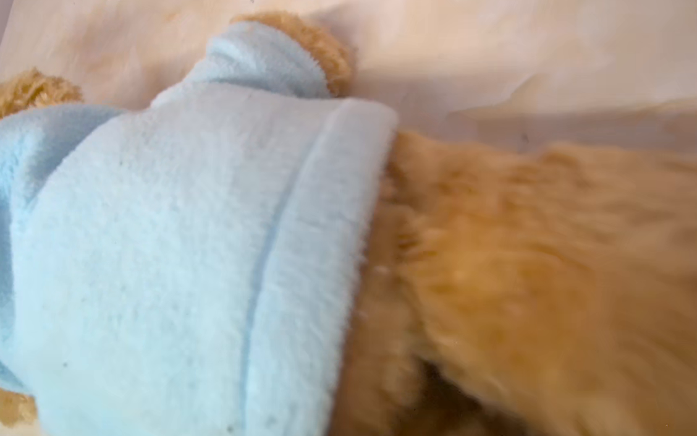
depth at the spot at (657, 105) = 12.1 centimetres
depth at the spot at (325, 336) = 6.9 centimetres
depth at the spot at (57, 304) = 8.6 centimetres
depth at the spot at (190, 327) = 7.4 centimetres
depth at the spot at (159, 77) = 26.3 centimetres
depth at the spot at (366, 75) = 17.2 centimetres
